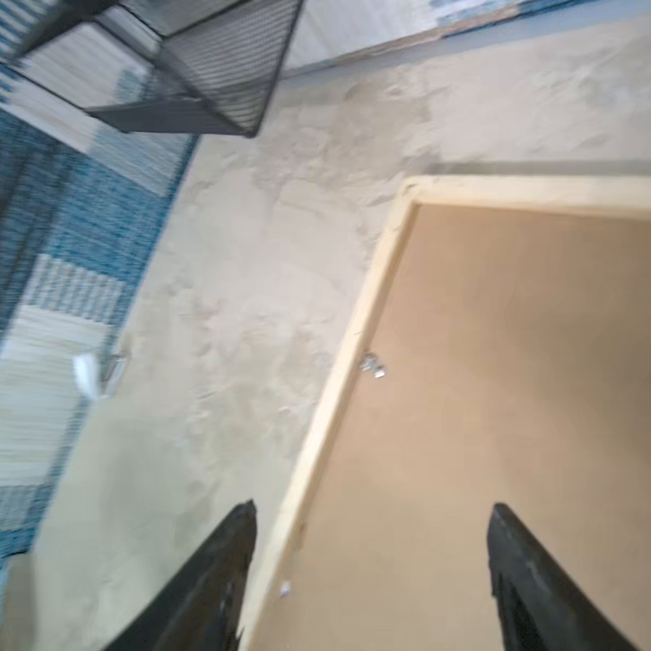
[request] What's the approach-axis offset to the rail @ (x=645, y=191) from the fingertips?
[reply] Approximately 11.3cm
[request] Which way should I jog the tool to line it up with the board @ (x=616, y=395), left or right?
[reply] Right
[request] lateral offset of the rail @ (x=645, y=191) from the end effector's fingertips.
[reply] Right 12.8cm
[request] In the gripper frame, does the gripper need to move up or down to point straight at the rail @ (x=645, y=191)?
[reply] Up
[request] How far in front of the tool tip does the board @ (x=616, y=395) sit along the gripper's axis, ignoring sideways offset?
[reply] Approximately 6.3cm
